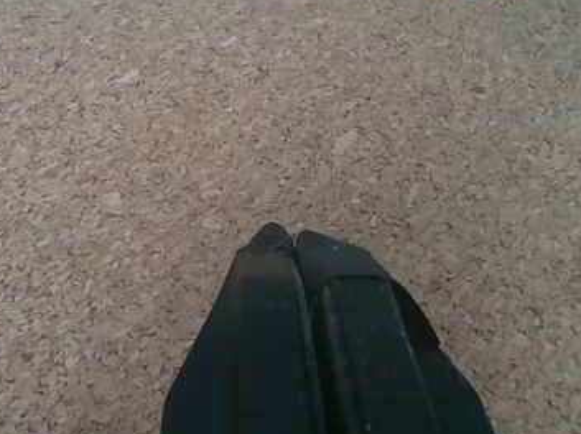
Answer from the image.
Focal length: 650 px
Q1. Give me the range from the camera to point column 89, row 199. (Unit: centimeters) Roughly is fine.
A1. ~12 centimeters

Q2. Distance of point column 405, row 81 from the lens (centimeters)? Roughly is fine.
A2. ~14 centimeters

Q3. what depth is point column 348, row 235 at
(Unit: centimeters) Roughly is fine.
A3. ~11 centimeters

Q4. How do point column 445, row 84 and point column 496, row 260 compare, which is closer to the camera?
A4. point column 496, row 260

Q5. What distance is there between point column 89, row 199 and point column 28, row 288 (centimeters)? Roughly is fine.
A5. ~2 centimeters

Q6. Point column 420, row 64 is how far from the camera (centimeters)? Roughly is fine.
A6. ~15 centimeters

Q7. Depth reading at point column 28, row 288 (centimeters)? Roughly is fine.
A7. ~10 centimeters

